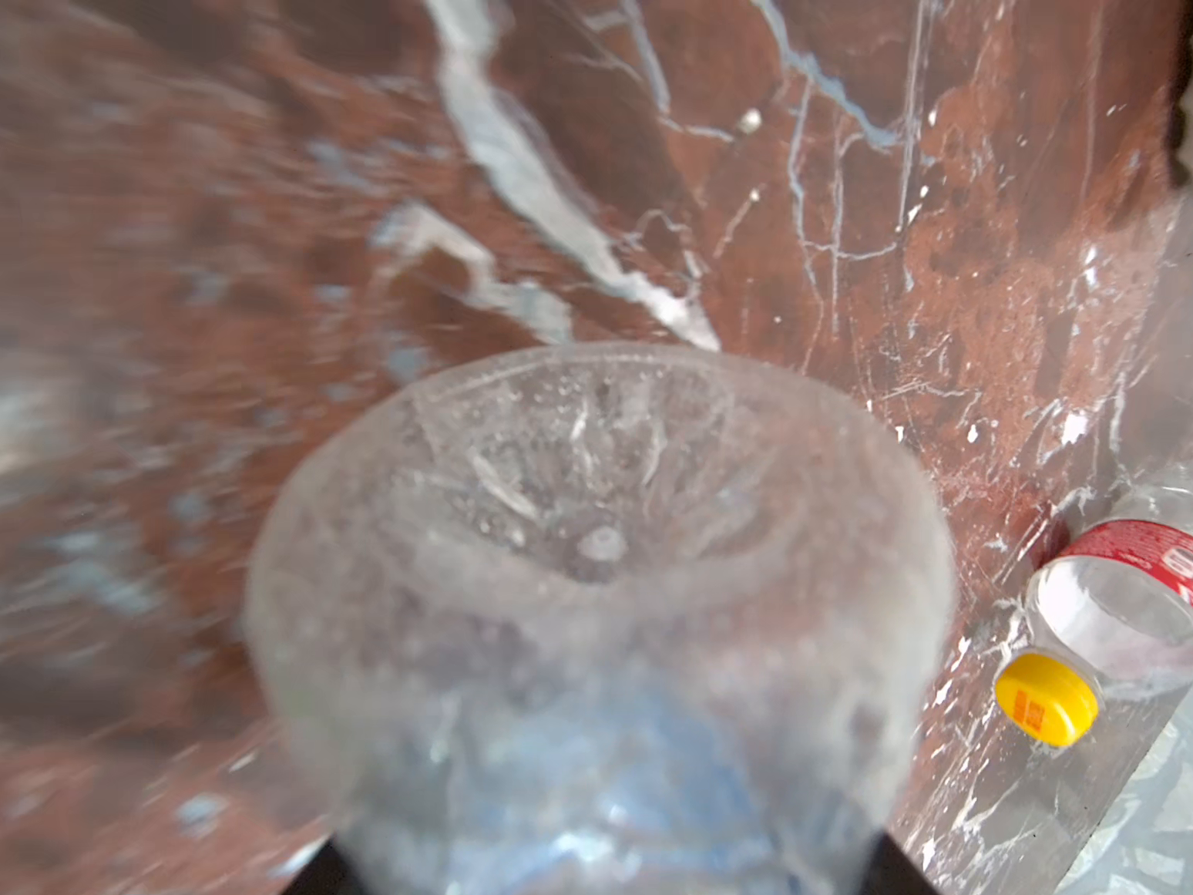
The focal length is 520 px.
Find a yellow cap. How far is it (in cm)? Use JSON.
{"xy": [1050, 701], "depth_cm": 19.9}
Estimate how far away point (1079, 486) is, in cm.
24.1
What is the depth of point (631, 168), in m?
0.098
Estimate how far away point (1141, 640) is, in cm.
19.8
